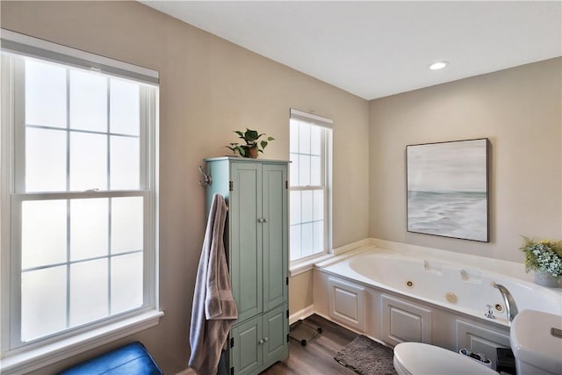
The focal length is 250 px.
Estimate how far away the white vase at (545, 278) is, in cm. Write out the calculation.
Endpoints: (534, 277), (559, 282)
Real size ≈ 21.8 cm
Size in pixels = sqrt((559 - 534)^2 + (282 - 277)^2) = 25 px
Depth = focal length * real size / size in pixels = 250 * 21.8 / 25 = 218.0 cm
